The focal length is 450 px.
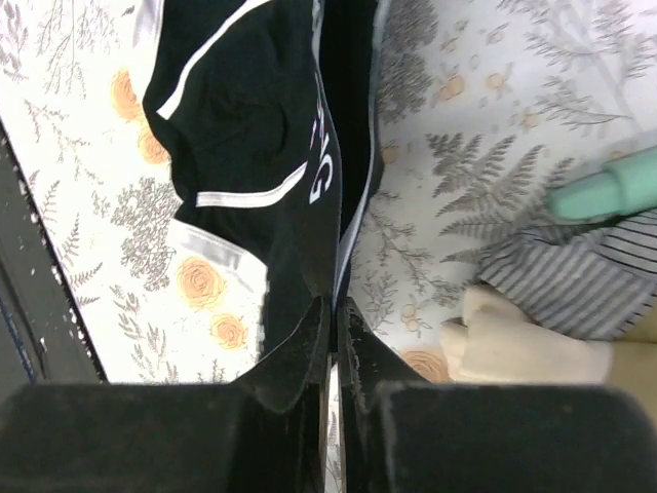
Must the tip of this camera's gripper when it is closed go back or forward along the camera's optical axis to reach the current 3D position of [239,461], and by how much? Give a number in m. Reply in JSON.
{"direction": "back", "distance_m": 0.117}

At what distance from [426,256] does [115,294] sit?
23.8cm

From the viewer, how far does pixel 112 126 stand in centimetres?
33.3

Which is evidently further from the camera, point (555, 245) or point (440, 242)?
point (440, 242)

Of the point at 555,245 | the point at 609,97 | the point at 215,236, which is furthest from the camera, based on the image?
the point at 215,236

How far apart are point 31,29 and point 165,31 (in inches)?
4.62

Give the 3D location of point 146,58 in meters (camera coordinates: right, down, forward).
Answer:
(-0.131, -0.135, 0.320)

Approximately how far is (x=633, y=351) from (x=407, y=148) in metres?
0.18

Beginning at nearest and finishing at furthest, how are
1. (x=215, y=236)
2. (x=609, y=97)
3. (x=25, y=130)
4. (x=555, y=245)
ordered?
1. (x=555, y=245)
2. (x=609, y=97)
3. (x=215, y=236)
4. (x=25, y=130)

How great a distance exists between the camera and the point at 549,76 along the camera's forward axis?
0.887 feet

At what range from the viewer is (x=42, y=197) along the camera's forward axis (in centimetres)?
35.1

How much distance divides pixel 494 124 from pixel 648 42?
9.7cm

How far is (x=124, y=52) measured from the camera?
0.33 metres

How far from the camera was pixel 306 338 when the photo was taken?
10.4cm

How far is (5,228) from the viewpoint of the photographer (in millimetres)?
360

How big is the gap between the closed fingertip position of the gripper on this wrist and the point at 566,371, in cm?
15.7

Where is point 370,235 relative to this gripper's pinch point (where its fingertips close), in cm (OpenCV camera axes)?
(2.6, -2.7, 15.3)

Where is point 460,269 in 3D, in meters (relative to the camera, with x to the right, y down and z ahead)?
(0.088, 0.015, 0.292)

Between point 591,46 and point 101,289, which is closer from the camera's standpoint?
point 591,46

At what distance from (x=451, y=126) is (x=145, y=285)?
25.0 centimetres

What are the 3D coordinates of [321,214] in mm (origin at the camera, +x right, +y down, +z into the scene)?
(-2, -12, 167)

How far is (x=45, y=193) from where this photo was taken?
0.35 meters

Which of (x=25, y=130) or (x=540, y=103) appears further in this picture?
(x=25, y=130)

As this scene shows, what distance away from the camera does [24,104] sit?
346 millimetres

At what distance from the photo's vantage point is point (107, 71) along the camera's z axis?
329 millimetres

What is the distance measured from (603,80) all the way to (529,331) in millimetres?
159

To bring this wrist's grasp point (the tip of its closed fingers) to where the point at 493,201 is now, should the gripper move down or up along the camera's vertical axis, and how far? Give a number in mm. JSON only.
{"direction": "up", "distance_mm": 49}
